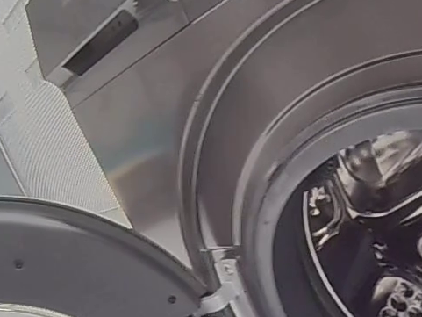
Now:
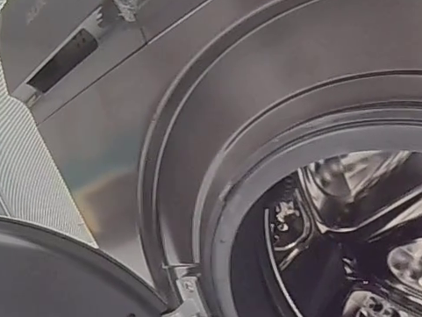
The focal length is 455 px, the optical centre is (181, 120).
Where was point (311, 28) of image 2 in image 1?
[361, 6]
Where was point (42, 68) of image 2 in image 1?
[79, 51]
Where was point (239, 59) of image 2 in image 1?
[286, 38]
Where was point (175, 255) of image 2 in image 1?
[212, 238]
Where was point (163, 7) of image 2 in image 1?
out of view
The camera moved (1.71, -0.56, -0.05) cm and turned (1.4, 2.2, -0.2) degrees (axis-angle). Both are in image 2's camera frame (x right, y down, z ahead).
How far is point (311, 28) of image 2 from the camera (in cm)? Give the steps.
In image 1: (361, 6)
Lens distortion: too large to triangulate
Depth by eye ≈ 22.6 cm
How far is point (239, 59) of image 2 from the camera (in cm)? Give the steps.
In image 1: (286, 38)
Lens distortion: small
Without the rotation = (286, 38) rotated by (-1.4, -2.2, 0.2) degrees = (268, 50)
Disparity in x = 268 - 239 = 29 px
Pixels from centre = 268 - 181 = 87 px
Depth = (focal length × move right - pixels from centre × move ahead) / disparity = (455 × 1.71 - 87 × (-0.05)) / 29 = (778.05 - (-4.35)) / 29 = 782.4 / 29 = 27.0 cm
